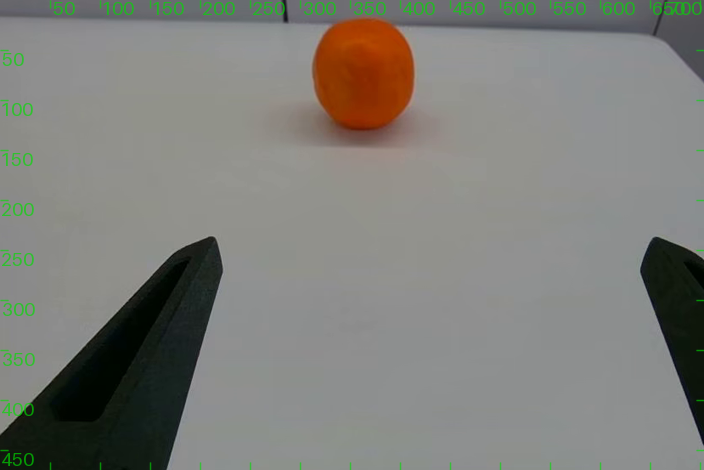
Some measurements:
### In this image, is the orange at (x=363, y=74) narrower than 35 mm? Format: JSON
{"estimate": false}

